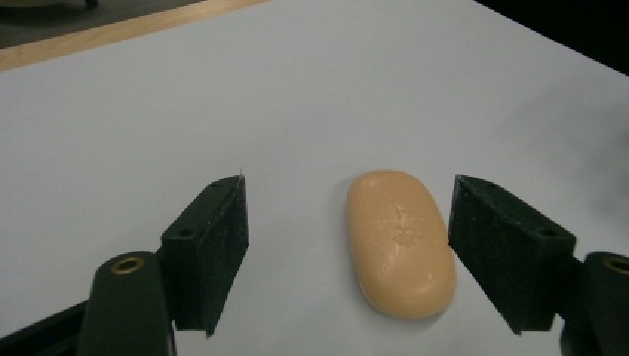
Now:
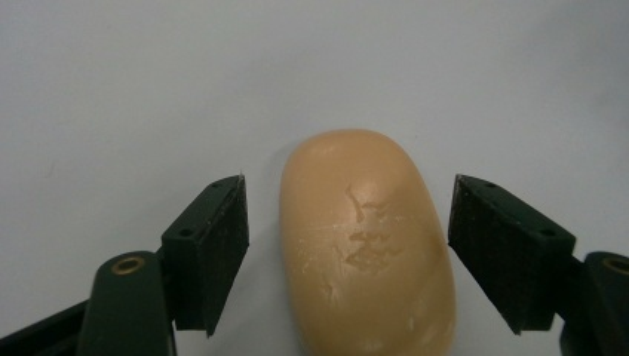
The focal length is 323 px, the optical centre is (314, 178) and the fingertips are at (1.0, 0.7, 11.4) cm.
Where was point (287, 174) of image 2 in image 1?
[351, 192]
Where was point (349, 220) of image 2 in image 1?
[392, 218]
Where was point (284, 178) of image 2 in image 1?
[349, 195]
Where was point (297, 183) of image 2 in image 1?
[360, 196]
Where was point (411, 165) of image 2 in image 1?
[427, 191]
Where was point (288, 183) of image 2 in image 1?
[353, 196]
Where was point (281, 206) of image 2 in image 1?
[347, 210]
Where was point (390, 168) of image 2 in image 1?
[415, 191]
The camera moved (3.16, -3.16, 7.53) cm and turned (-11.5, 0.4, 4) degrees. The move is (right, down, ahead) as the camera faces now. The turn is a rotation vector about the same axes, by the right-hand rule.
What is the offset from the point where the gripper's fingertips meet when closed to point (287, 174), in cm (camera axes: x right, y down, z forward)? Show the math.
Same point in image 1: (351, 192)
Lens distortion: small
With the camera's turn undone = (351, 192) rotated by (11.5, -0.4, -4) degrees = (348, 124)
Shift in x = 348 - 287 = 61 px
Pixels from centre = 348 - 314 = 34 px
Depth = (focal length * move right - pixels from centre * move ahead) / shift = (323 * 3.16 - 34 * 7.53) / 61 = (1020.68 - 256.02) / 61 = 764.66 / 61 = 12.5 cm
Right of the camera = (x - centre x) * depth / focal length = (287 - 314) * 12.5 / 323 = -1.0 cm
Down from the camera = (y - centre y) * depth / focal length = (174 - 178) * 12.5 / 323 = -0.2 cm
From the fingertips = (right, down, depth) - fingertips = (-1.0, -0.2, 12.5) - (1.0, 0.7, 11.4) = (-2.0, -0.9, 1.1) cm
Between the fingers? maybe
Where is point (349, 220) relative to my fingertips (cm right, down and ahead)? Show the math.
Same point in image 1: (392, 218)
Lens distortion: small
With the camera's turn undone = (392, 218) rotated by (11.5, -0.4, -4) degrees = (390, 148)
Shift in y = 148 - 220 = -72 px
Pixels from centre = 148 - 178 = -30 px
Depth = (focal length * move down - pixels from centre * move ahead) / shift = (323 * (-3.16) - (-30) * 7.53) / (-72) = (-1020.68 - (-225.9)) / (-72) = -794.78 / (-72) = 11.0 cm
Right of the camera = (x - centre x) * depth / focal length = (349 - 314) * 11.0 / 323 = 1.2 cm
Down from the camera = (y - centre y) * depth / focal length = (220 - 178) * 11.0 / 323 = 1.4 cm
From the fingertips = (right, down, depth) - fingertips = (1.2, 1.4, 11.0) - (1.0, 0.7, 11.4) = (0.2, 0.7, -0.4) cm
Between the fingers? yes
